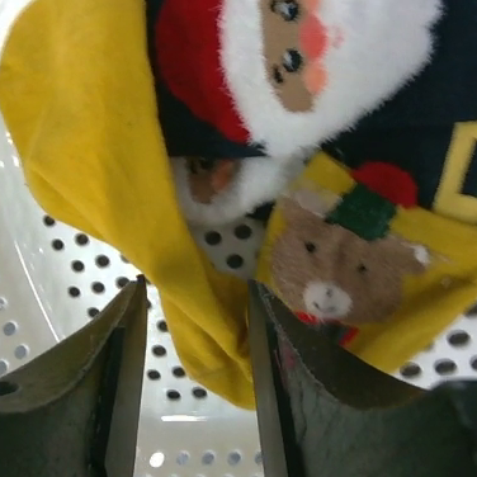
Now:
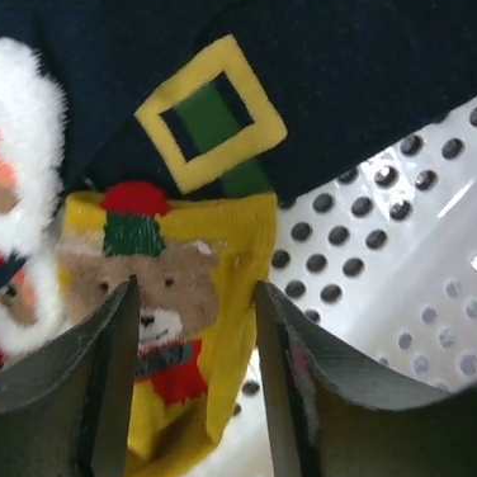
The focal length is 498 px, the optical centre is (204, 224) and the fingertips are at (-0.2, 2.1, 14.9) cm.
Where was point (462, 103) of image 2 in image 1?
out of view
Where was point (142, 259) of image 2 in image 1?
[354, 237]
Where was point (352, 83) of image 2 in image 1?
out of view
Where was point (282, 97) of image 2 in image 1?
out of view
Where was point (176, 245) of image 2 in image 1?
[395, 240]
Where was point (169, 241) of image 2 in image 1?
[391, 233]
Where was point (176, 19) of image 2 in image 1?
out of view
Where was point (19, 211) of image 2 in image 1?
[300, 118]
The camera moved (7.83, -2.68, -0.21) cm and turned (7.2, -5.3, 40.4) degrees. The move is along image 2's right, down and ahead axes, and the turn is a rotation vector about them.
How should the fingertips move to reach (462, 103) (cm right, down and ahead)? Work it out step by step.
In image 1: out of view, so can't triangulate
Depth by eye ≈ 13.7 cm
Right of the camera = (x − centre x) × depth / focal length = (462 − 204) × 13.7 / 498 = 7.1 cm
Down from the camera = (y − centre y) × depth / focal length = (103 − 224) × 13.7 / 498 = -3.3 cm
Offset = (right, down, depth) − fingertips = (7.1, -3.3, 13.7) − (-0.2, 2.1, 14.9) = (7.3, -5.4, -1.2) cm
Between the fingers? no
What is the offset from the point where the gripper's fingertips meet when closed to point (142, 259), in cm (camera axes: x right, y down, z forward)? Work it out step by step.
In image 1: (354, 237)
Lens distortion: small
Without the rotation = (354, 237) rotated by (-7.2, 5.3, -40.4) degrees = (395, 177)
Disparity in x = 395 − 142 = 253 px
Pixels from centre = 395 − 204 = 191 px
Depth = (focal length × move right − pixels from centre × move ahead) / disparity = (498 × 7.83 − 191 × (-0.21)) / 253 = (3899.34 − (-40.11)) / 253 = 3939.45 / 253 = 15.6 cm
Right of the camera = (x − centre x) × depth / focal length = (142 − 204) × 15.6 / 498 = -1.9 cm
Down from the camera = (y − centre y) × depth / focal length = (259 − 224) × 15.6 / 498 = 1.1 cm
Offset = (right, down, depth) − fingertips = (-1.9, 1.1, 15.6) − (-0.2, 2.1, 14.9) = (-1.7, -1.0, 0.7) cm
Between the fingers? maybe
